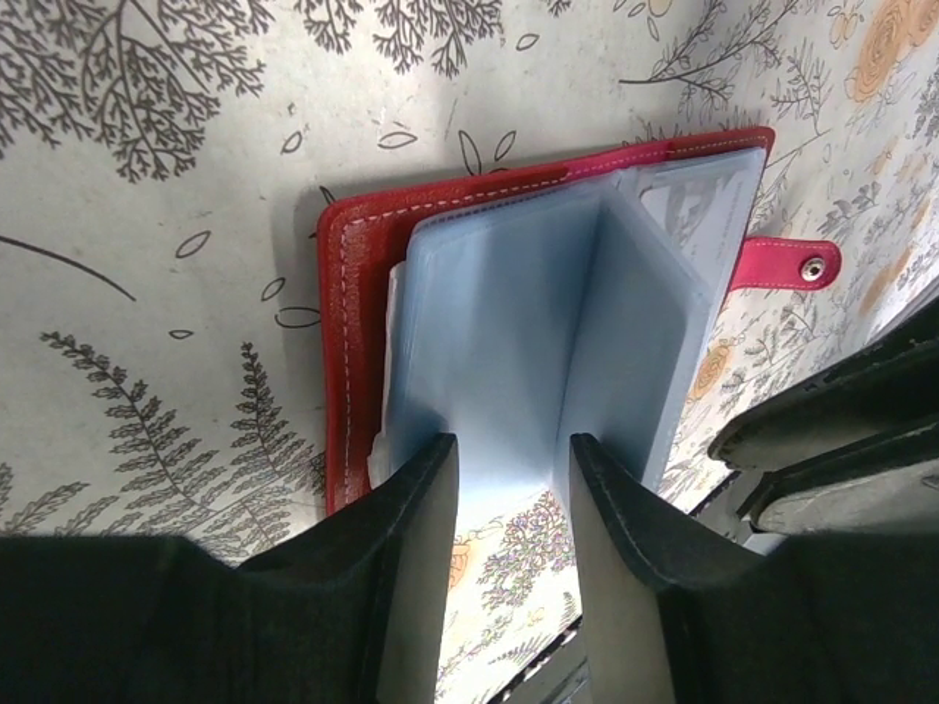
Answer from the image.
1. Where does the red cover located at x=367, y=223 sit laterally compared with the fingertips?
Close to 25 mm left.
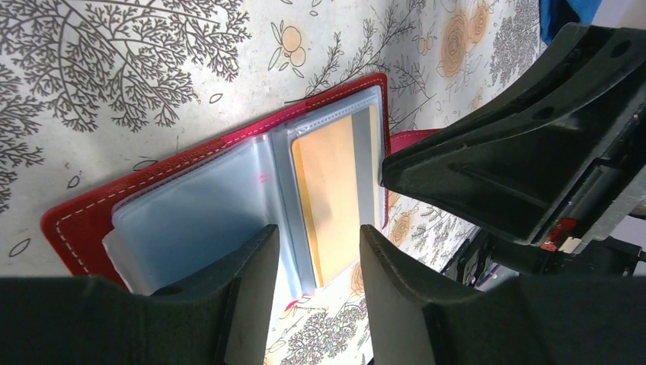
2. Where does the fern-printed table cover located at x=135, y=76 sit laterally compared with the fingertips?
Close to 54 mm left.
